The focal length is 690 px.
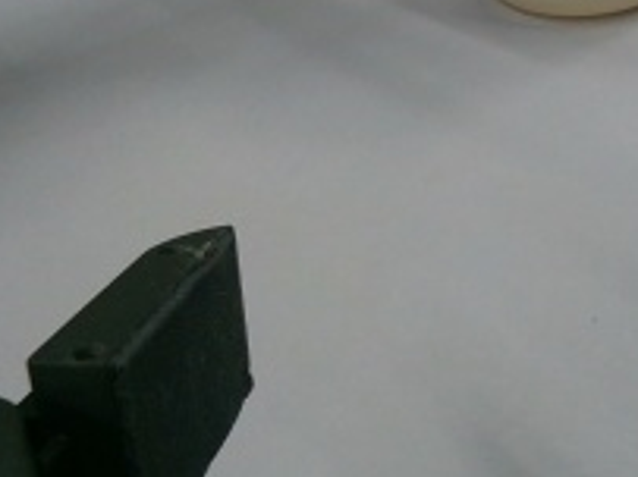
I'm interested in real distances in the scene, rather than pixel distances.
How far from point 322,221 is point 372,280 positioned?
0.035 meters

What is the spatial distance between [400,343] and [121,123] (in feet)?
0.594

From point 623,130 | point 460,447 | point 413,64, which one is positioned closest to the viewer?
point 460,447

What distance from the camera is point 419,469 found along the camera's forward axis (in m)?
0.160

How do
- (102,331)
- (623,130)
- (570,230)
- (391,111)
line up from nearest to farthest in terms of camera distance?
1. (102,331)
2. (570,230)
3. (623,130)
4. (391,111)

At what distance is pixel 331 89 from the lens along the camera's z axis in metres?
0.292

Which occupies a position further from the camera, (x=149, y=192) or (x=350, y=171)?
(x=149, y=192)

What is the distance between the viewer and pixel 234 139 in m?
0.283

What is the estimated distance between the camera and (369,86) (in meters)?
0.286

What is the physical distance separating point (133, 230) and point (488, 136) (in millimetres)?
131

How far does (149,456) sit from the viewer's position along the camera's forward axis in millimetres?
78

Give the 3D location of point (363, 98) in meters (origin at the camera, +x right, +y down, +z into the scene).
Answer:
(0.019, -0.056, 0.281)

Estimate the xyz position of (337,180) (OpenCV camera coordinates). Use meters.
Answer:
(0.008, -0.020, 0.248)

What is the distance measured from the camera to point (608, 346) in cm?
16.8

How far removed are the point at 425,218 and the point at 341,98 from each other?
0.084 m

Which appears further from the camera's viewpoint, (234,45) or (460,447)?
(234,45)

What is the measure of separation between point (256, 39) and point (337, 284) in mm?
171

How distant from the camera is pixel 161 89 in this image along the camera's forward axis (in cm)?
32.6

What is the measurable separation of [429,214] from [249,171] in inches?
3.01

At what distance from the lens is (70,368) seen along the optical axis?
0.075 metres

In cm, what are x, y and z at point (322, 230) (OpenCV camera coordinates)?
(0.2, -0.2, 23.1)

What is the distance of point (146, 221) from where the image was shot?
0.852ft

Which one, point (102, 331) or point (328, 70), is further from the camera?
point (328, 70)
